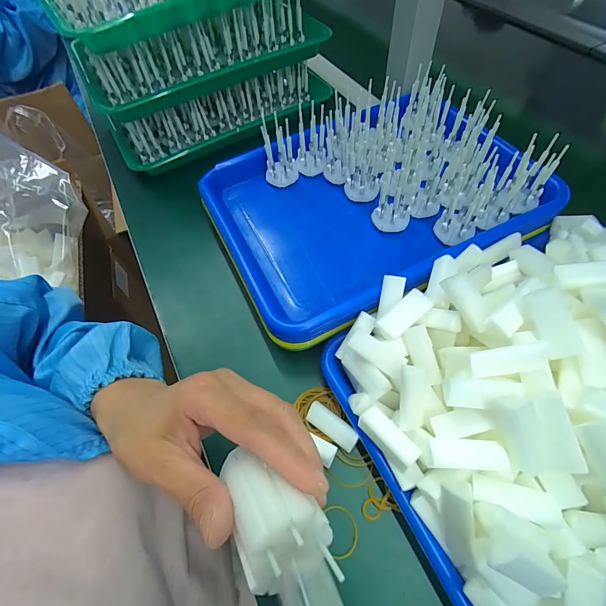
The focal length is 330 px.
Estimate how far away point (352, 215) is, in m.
0.316
